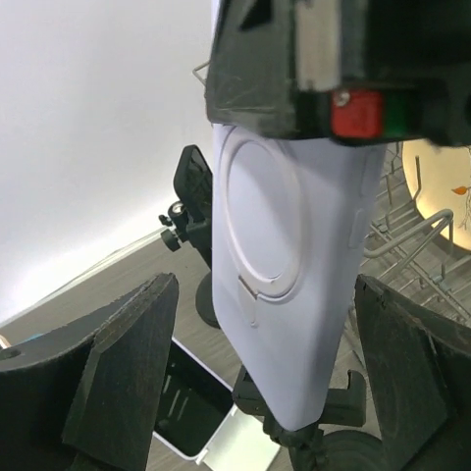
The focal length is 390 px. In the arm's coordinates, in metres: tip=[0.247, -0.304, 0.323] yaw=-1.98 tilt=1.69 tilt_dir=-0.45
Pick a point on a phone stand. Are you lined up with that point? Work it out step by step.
Phone stand: pixel (339, 416)
Spot straight below the gripper: (265, 284)
Error right in the picture ≈ 0.009 m
Error up in the picture ≈ -0.011 m
Picture right, in the arm's axes = (cos(yaw), sin(yaw)) = (cos(-1.98), sin(-1.98)) = (-0.398, -0.917)
Picture up, in the arm's axes = (-sin(yaw), cos(yaw)) = (0.917, -0.398)
Move = error right × picture right + error up × picture up = 0.009 × (-0.398, -0.917) + (-0.011) × (0.917, -0.398) = (-0.014, -0.004) m
Target = tip + move = (0.247, -0.304) + (-0.014, -0.004) = (0.233, -0.308) m
Length of the move = √((-0.014)² + (-0.004)²) = 0.015 m
Lined up (within 0.02 m)? 0.015 < 0.02, so yes
